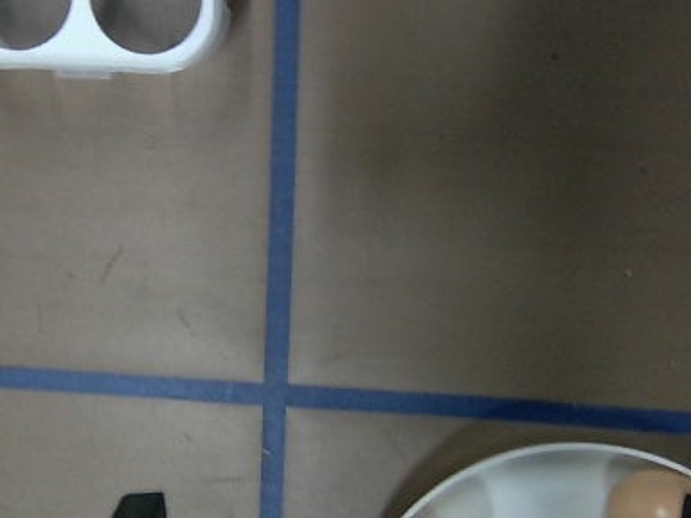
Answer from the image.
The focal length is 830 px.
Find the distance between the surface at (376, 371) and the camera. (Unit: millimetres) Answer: Depth: 345 mm.
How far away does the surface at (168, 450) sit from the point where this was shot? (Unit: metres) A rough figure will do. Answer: I'd say 0.36 m.
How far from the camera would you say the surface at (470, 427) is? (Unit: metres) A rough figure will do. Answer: 0.35 m.
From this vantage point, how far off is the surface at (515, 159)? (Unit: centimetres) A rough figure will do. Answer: Its depth is about 33 cm.
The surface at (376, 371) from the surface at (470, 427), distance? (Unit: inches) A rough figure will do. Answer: My estimate is 2 in.
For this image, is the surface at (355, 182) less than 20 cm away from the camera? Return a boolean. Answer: false
